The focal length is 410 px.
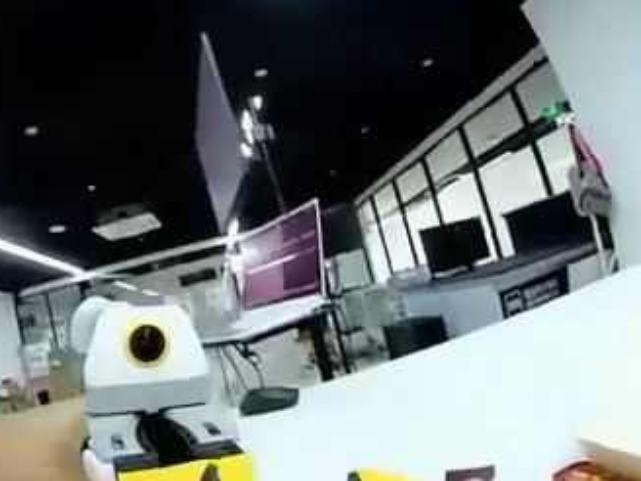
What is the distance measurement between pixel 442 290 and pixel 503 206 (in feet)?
6.495

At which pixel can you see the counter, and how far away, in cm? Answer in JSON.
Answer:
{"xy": [546, 362], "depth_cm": 46.7}

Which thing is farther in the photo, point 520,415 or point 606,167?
point 606,167

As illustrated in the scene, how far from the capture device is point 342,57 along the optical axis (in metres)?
3.046

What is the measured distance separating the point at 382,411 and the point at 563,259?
2227 mm

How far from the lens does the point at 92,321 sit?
0.740ft

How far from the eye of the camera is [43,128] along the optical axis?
2529 mm

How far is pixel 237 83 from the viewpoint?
297.4cm

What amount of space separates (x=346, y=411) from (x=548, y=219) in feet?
10.838

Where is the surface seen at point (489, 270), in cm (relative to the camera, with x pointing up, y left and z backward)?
(-17.3, -109.8, -251.0)

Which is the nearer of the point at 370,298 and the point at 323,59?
the point at 323,59

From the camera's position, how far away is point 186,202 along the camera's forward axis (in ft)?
15.162

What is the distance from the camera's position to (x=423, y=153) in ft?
16.247

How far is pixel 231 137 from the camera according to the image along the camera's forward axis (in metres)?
0.899

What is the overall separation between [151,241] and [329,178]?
7.712ft

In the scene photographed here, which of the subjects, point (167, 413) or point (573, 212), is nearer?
point (167, 413)

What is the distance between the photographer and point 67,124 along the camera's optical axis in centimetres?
262.3

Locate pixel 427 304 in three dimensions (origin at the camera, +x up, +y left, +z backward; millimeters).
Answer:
(-443, -772, -2877)
